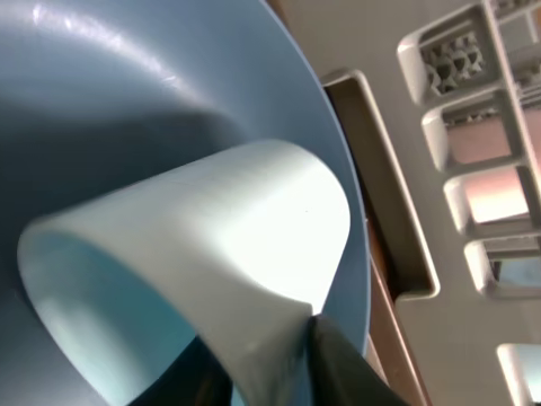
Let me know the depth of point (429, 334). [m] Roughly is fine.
0.25 m
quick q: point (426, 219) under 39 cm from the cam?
yes
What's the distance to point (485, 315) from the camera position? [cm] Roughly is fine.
22 cm
